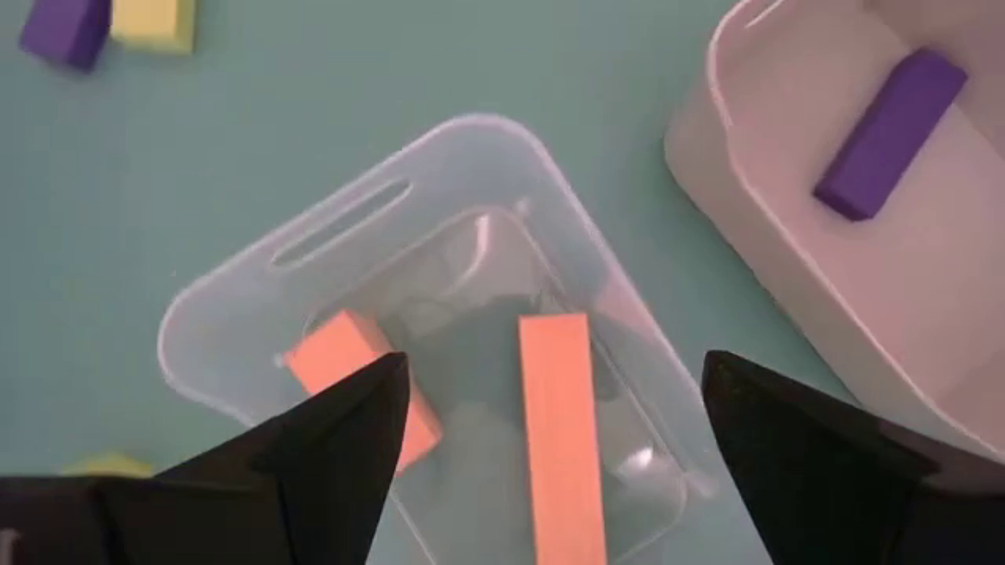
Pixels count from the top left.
the purple bar @ (927, 80) width (mm) = 27
longest extent of the purple bar @ (927, 80) (mm) = 81
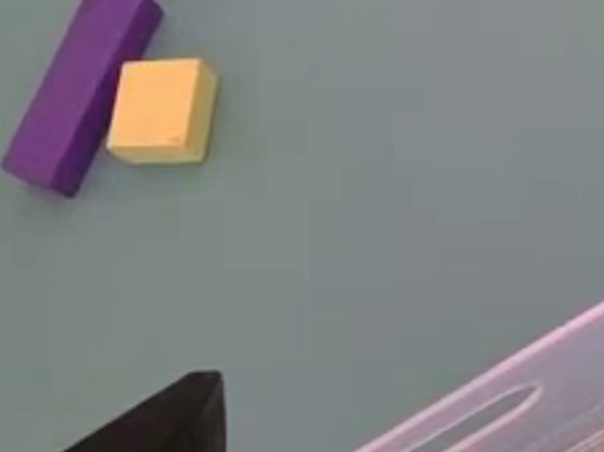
the yellow cube width (mm) = 32
